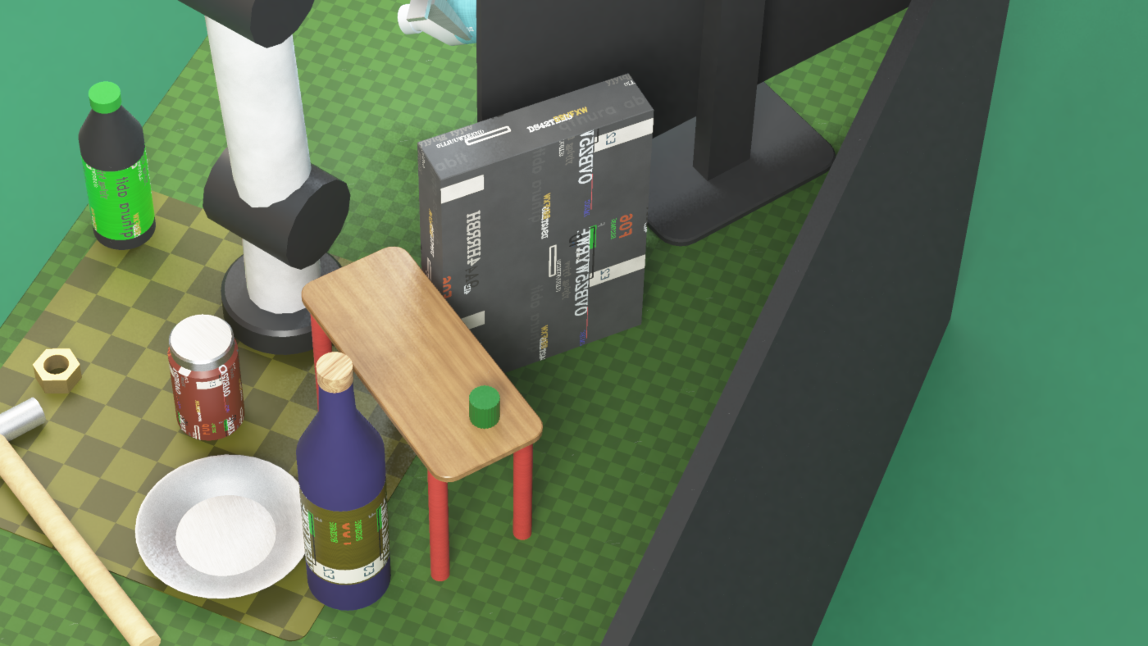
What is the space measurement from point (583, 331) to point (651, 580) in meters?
0.568

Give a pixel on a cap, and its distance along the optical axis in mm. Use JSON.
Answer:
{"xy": [484, 407], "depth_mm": 2469}

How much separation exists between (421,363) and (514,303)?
17.5 cm

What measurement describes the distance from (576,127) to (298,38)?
0.592 metres

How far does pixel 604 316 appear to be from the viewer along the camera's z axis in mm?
2757

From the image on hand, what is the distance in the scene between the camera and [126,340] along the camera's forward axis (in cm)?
276.9

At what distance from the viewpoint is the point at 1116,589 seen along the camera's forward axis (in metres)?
3.343

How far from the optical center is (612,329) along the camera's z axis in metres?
2.779

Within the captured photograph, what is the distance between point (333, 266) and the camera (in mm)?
2790

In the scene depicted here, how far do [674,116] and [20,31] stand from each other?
1379 millimetres

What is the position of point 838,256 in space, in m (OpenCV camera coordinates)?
(0.239, -0.060, 2.583)

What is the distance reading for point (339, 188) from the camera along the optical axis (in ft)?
8.732

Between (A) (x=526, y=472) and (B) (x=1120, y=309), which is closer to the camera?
(A) (x=526, y=472)

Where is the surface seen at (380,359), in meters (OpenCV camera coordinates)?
(-0.172, 0.032, 2.536)

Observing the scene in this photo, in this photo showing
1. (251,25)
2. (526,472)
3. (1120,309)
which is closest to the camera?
(251,25)

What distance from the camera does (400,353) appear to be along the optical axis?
2541mm

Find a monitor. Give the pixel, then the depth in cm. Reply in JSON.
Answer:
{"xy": [687, 85], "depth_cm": 282.4}

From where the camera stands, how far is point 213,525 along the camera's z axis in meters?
2.624

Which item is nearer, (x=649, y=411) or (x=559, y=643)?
(x=559, y=643)
